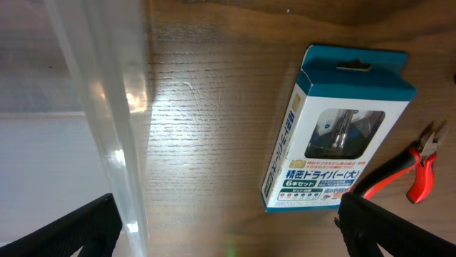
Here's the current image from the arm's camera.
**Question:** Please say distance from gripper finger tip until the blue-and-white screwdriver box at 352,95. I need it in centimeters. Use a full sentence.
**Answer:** The Euclidean distance from the gripper fingertips to the blue-and-white screwdriver box at 352,95 is 11.1 cm.

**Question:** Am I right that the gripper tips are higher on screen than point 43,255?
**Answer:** Yes.

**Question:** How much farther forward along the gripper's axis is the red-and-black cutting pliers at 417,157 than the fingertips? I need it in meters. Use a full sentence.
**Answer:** The along-axis distance from the fingertips to the red-and-black cutting pliers at 417,157 works out to 0.107 m.

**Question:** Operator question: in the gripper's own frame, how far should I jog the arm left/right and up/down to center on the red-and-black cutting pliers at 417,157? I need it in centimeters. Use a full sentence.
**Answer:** To center the red-and-black cutting pliers at 417,157 on the tool axis, the gripper moves 17.3 cm to the right and 4.0 cm down.

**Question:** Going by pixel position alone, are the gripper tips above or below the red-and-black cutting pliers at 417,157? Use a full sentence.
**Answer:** The gripper tips appear below the red-and-black cutting pliers at 417,157 in the photo.

